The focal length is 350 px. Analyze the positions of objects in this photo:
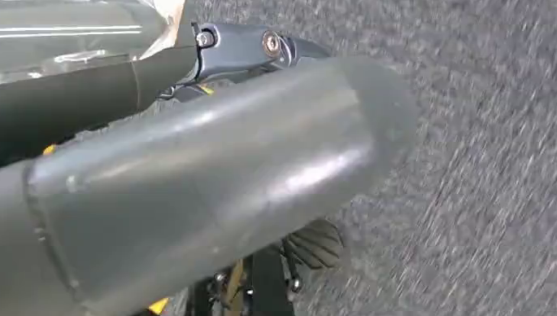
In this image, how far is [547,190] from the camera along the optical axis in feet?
1.540

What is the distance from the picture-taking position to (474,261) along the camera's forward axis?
1.673 ft

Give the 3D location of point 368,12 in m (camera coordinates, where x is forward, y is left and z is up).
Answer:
(0.497, -0.124, 0.202)

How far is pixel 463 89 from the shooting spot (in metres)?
0.479

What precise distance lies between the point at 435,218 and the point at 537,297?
17.0 centimetres

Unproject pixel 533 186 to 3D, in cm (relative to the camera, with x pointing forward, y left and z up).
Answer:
(47.3, -33.6, -3.7)

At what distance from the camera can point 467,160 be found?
49.2 centimetres

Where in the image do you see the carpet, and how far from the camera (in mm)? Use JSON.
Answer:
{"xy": [493, 217], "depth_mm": 494}

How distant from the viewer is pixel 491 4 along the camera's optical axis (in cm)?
45.3

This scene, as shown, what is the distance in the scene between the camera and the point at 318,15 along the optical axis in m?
0.517

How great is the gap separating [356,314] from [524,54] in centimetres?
44.7

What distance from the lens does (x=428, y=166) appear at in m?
0.508

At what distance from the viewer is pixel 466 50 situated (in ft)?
1.543

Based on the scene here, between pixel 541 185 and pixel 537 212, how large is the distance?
0.120ft

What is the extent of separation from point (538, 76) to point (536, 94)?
0.82 inches
